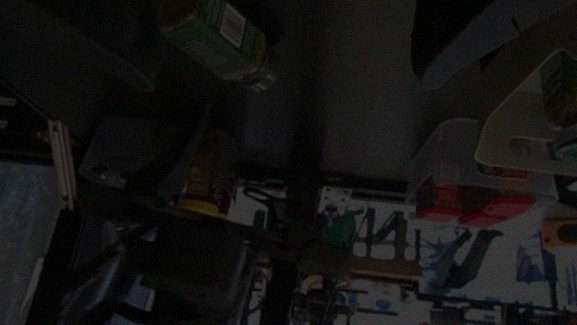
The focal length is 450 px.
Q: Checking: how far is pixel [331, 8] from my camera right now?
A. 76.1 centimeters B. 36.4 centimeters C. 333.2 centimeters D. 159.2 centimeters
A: B. 36.4 centimeters
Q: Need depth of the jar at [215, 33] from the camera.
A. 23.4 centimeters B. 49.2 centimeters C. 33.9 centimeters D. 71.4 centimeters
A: C. 33.9 centimeters
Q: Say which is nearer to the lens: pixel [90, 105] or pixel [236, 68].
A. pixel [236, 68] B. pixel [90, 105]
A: A. pixel [236, 68]
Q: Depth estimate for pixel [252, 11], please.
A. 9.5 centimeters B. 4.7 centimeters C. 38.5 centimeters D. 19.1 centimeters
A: C. 38.5 centimeters
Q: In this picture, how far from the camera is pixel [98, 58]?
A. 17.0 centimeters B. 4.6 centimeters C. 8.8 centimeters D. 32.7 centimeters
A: C. 8.8 centimeters
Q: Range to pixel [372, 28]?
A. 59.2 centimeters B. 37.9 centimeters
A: B. 37.9 centimeters
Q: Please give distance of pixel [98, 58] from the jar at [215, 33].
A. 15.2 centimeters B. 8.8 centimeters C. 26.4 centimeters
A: C. 26.4 centimeters
